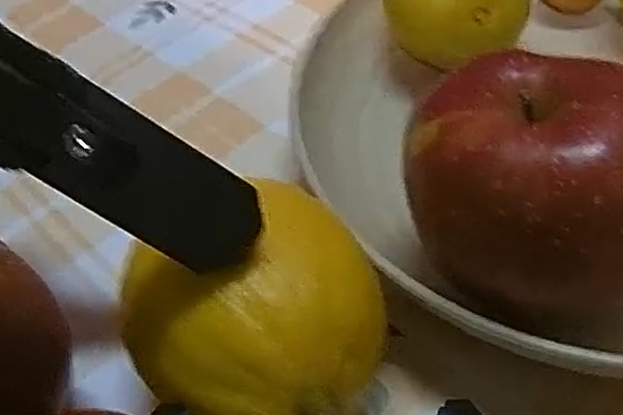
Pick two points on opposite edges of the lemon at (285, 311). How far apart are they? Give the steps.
True span ≈ 5.1 cm
Opposite edges: (147, 385), (370, 266)
Span in pixels = √((370 - 147)² + (385 - 266)²) = 253 px
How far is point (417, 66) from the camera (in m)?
0.270
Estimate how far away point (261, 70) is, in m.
0.293
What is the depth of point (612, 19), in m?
0.278
